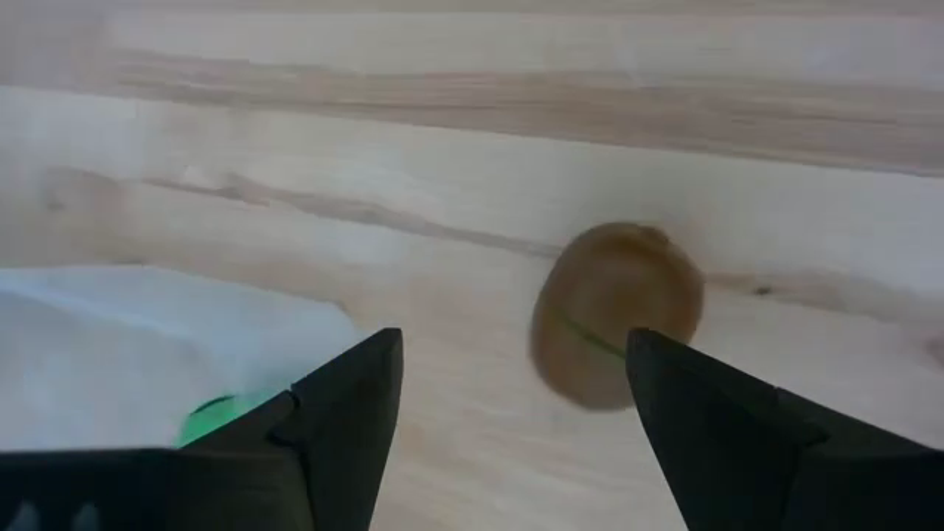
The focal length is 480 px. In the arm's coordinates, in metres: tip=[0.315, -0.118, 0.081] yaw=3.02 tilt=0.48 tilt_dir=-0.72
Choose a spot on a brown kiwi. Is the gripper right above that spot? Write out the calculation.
Brown kiwi: pixel (624, 285)
Spot straight below the gripper: (567, 317)
Offset right in the picture ~ 0.018 m
Offset up in the picture ~ 0.011 m
Picture right, in the arm's axes = (cos(yaw), sin(yaw)) = (cos(3.02), sin(3.02)) = (-0.993, 0.121)
Picture up, in the arm's axes = (-sin(yaw), cos(yaw)) = (-0.121, -0.993)
Move = offset right * picture right + offset up * picture up = 0.018 * (-0.993, 0.121) + 0.011 * (-0.121, -0.993) = (-0.019, -0.009) m
New position = tip + move = (0.315, -0.118) + (-0.019, -0.009) = (0.296, -0.127) m
Length of the move = sqrt((-0.019)**2 + (-0.009)**2) = 0.021 m
Lined up (within 0.02 m)? 0.021 >= 0.02, so no
